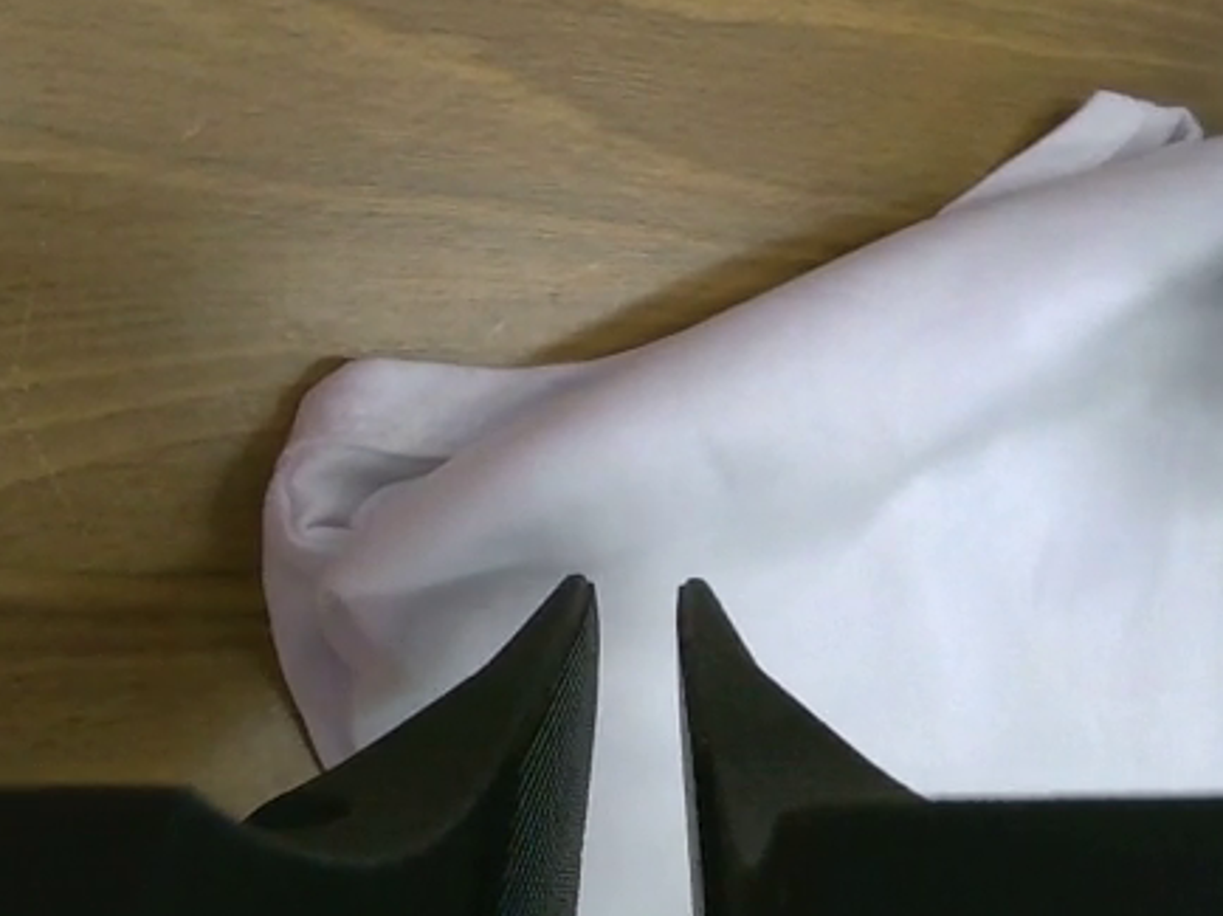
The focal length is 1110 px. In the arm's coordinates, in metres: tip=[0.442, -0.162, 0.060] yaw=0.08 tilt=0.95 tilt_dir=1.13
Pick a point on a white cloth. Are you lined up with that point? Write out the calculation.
White cloth: at (973, 472)
Spot straight below the gripper: (500, 561)
Gap right in the image ≈ 0.092 m
Gap up in the image ≈ 0.010 m
Image right, in the arm's axes = (cos(yaw), sin(yaw)) = (cos(0.08), sin(0.08)) = (0.997, 0.080)
Image up, in the arm's axes = (-sin(yaw), cos(yaw)) = (-0.080, 0.997)
Move = gap right * image right + gap up * image up = 0.092 * (0.997, 0.080) + 0.010 * (-0.080, 0.997) = (0.091, 0.017) m
Target = tip + move = (0.442, -0.162) + (0.091, 0.017) = (0.533, -0.145) m
Distance to move = sqrt(0.091^2 + 0.017^2) = 0.093 m
Lined up (within 0.02 m)? 0.093 >= 0.02, so no
